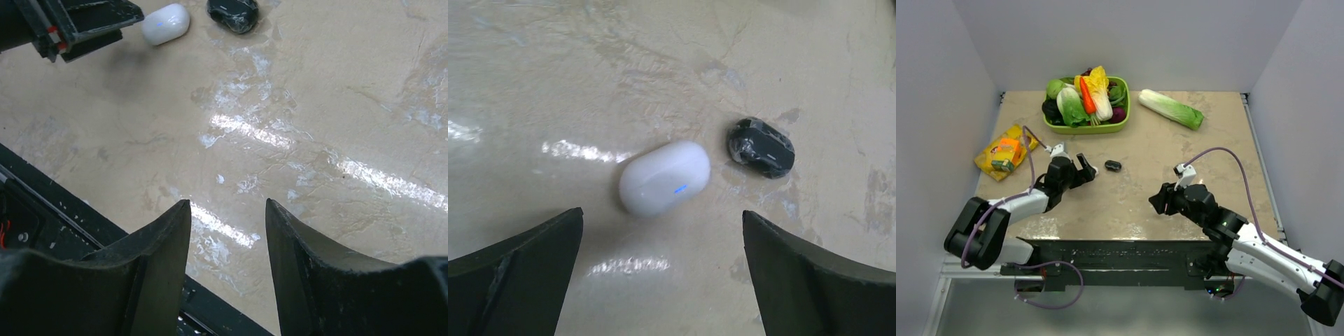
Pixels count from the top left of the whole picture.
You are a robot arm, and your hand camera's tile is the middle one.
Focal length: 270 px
- the depth at the tabletop at (553, 84) in mm? Just the number.
= 161
- Along the viewing direction, how far away is the charging case at (665, 176) in mm? Just the number.
= 170
- Determine whether the charging case at (665, 176) is narrower than 20 millimeters. (Y/N)
= N
- If you measured the charging case at (665, 176) with a tape, what would you get along its longest side in mm? Just the number.
= 65
